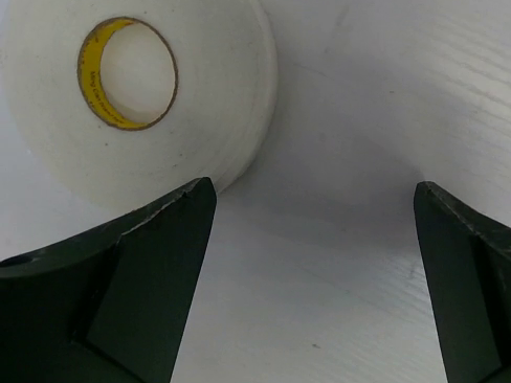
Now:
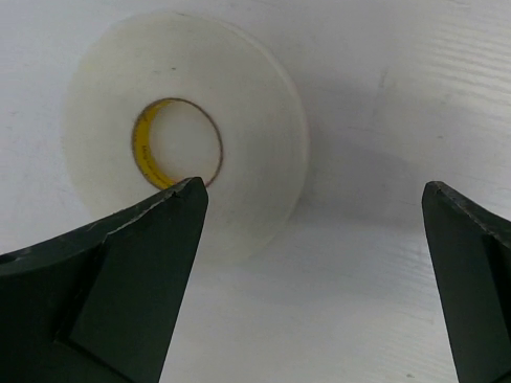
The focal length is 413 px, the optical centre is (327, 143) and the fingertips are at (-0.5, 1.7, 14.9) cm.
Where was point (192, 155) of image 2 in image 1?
[144, 86]
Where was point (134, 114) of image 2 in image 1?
[84, 32]
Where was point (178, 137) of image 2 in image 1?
[131, 63]
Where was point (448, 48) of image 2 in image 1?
out of view
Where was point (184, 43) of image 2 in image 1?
out of view
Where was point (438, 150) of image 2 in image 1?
[386, 106]
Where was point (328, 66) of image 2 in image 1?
out of view
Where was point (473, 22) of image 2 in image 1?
out of view
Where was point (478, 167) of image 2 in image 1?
[425, 133]
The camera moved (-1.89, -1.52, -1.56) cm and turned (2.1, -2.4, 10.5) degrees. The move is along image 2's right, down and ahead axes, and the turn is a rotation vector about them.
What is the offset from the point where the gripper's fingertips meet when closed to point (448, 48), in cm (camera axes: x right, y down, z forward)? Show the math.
Match in image 1: out of view, so can't triangulate
Depth by eye ≈ 15.9 cm
Right of the camera = (x − centre x) × depth ÷ focal length = (448 − 327) × 15.9 ÷ 413 = 4.7 cm
Down from the camera = (y − centre y) × depth ÷ focal length = (48 − 143) × 15.9 ÷ 413 = -3.7 cm
From the fingertips = (right, down, depth) − fingertips = (4.7, -3.7, 15.9) − (-0.5, 1.7, 14.9) = (5.2, -5.4, 1.0) cm
Between the fingers? no
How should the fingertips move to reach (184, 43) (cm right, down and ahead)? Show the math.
Match in image 1: out of view, so can't triangulate
Depth by eye ≈ 17.4 cm
Right of the camera = (x − centre x) × depth ÷ focal length = (184 − 327) × 17.4 ÷ 413 = -6.0 cm
Down from the camera = (y − centre y) × depth ÷ focal length = (43 − 143) × 17.4 ÷ 413 = -4.2 cm
From the fingertips = (right, down, depth) − fingertips = (-6.0, -4.2, 17.4) − (-0.5, 1.7, 14.9) = (-5.5, -5.9, 2.5) cm
Between the fingers? no
